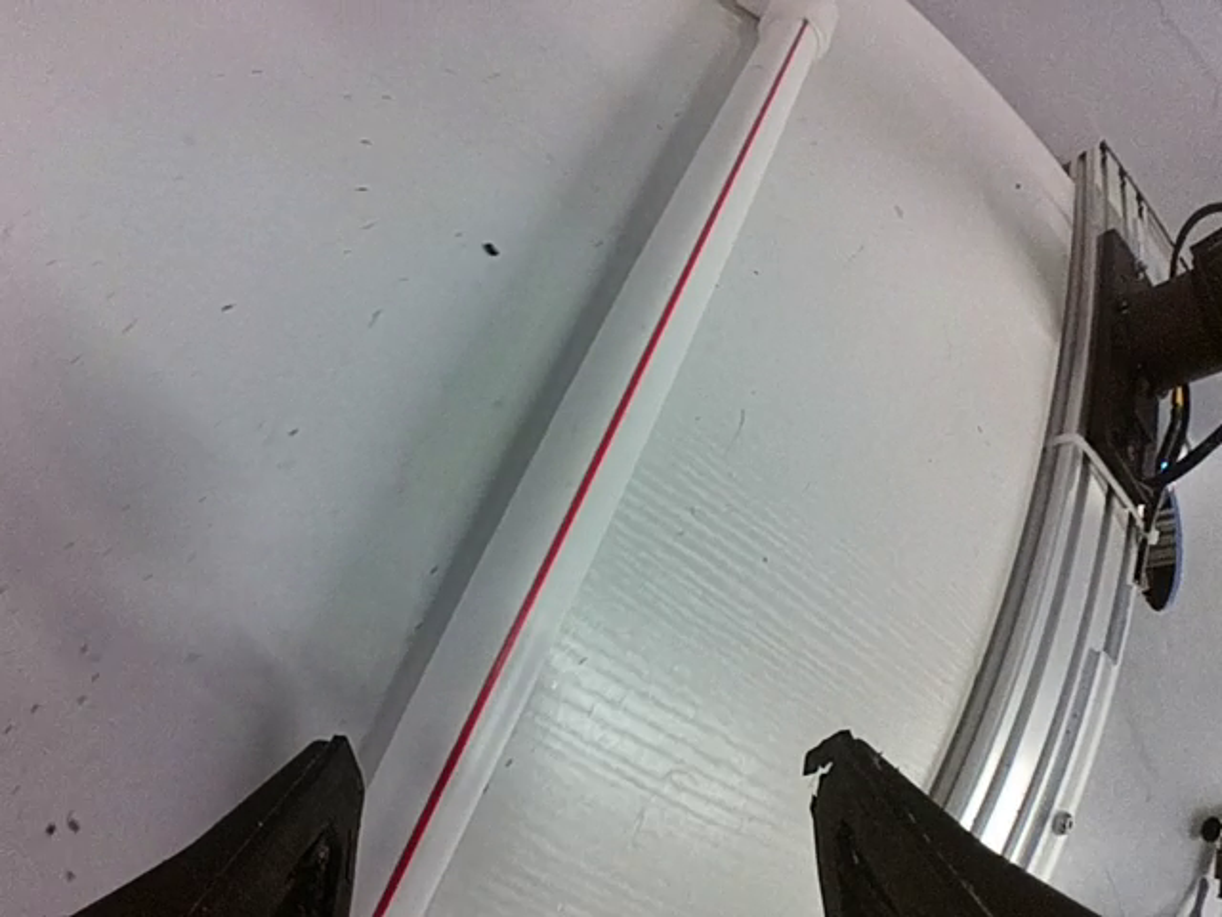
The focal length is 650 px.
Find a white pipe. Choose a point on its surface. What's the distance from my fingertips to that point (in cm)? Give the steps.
Where the fingertips would meet: at (596, 775), depth ≈ 9.4 cm
White pipe: at (468, 698), depth ≈ 15.0 cm
Ahead = object depth − fingertip depth = 15.0 − 9.4 = 5.6 cm
Right of the fingertips ≈ -3.1 cm
Down from the fingertips ≈ 1.0 cm
Total distance = √(ahead² + right² + down²) = √(5.6² + (-3.1)² + 1.0²) = 6.5 cm
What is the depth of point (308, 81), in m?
0.186
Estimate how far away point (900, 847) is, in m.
0.063
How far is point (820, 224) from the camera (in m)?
0.249
